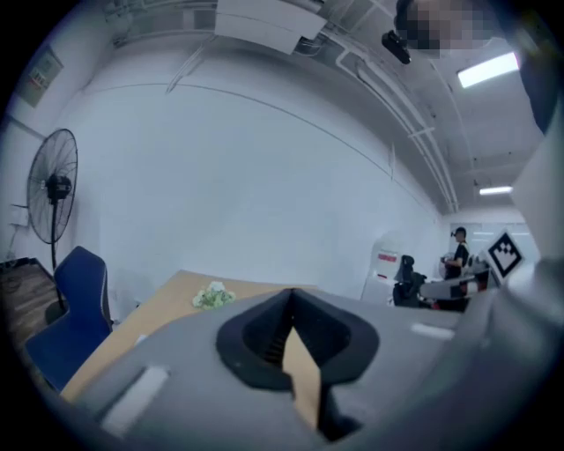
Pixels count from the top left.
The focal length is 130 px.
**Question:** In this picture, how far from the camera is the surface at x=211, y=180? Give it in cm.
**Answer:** 73.0

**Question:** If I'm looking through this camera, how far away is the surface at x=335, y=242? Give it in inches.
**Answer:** 40.3

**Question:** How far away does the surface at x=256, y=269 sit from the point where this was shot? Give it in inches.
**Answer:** 33.0

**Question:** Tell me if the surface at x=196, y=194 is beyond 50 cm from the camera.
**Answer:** yep

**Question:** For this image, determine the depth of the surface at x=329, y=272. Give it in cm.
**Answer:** 101.6

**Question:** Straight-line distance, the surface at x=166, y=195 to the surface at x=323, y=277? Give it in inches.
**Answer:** 49.4

